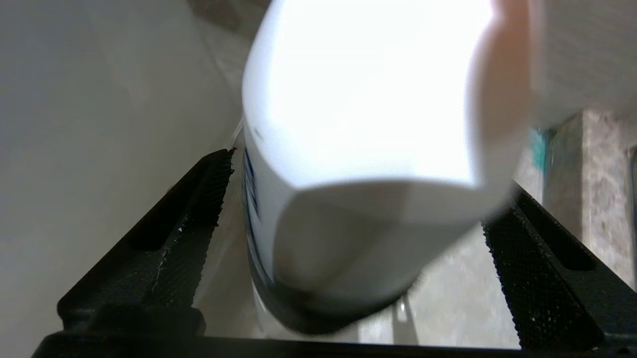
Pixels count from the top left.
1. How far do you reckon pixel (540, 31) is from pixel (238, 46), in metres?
0.320 m
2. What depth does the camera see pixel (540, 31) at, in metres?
0.277 m
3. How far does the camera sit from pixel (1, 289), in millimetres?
152 mm
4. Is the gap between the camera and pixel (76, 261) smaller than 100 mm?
no
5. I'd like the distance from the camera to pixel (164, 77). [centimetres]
20.9 cm
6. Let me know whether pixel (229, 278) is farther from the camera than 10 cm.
yes
